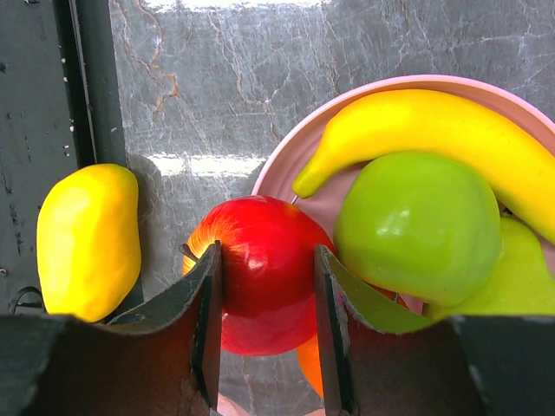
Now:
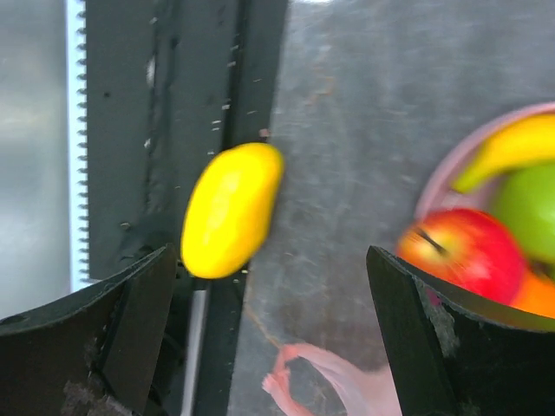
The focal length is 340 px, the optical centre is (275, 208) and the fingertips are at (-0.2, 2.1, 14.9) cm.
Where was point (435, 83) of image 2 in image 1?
[294, 58]
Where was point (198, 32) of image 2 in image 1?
[21, 50]
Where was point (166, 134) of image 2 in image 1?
[20, 168]
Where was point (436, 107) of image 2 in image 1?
[303, 87]
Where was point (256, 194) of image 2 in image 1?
[101, 220]
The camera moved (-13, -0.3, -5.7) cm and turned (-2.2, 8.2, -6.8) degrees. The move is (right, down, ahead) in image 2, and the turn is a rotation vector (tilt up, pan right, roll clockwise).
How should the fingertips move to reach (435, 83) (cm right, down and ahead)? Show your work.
Same point in image 1: (294, 58)
Lens distortion: small
Without the rotation = (294, 58) rotated by (2.2, -8.2, 6.8) degrees = (264, 43)
Disparity in x = 264 - 435 = -171 px
Pixels from centre = 264 - 275 = -11 px
Depth = (focal length * move right - pixels from centre * move ahead) / disparity = (340 * (-13) - (-11) * (-5.7)) / (-171) = (-4420 - 62.7) / (-171) = -4482.7 / (-171) = 26.2 cm
Right of the camera ≈ 12.4 cm
Down from the camera ≈ -9.8 cm
From the fingertips = (right, down, depth) - fingertips = (12.4, -9.8, 26.2) - (-0.2, 2.1, 14.9) = (12.6, -11.9, 11.3) cm
Is that point where the fingertips would close? no
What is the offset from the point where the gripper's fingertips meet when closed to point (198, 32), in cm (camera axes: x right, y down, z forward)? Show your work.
Same point in image 1: (21, 50)
Lens distortion: small
Without the rotation = (21, 50) rotated by (2.2, -8.2, 6.8) degrees = (-46, -25)
Disparity in x = -46 - 198 = -244 px
Pixels from centre = -46 - 275 = -321 px
Depth = (focal length * move right - pixels from centre * move ahead) / disparity = (340 * (-13) - (-321) * (-5.7)) / (-244) = (-4420 - 1829.7) / (-244) = -6249.7 / (-244) = 25.6 cm
Right of the camera ≈ -5.9 cm
Down from the camera ≈ -13.4 cm
From the fingertips = (right, down, depth) - fingertips = (-5.9, -13.4, 25.6) - (-0.2, 2.1, 14.9) = (-5.7, -15.5, 10.7) cm
Is that point where the fingertips would close? no
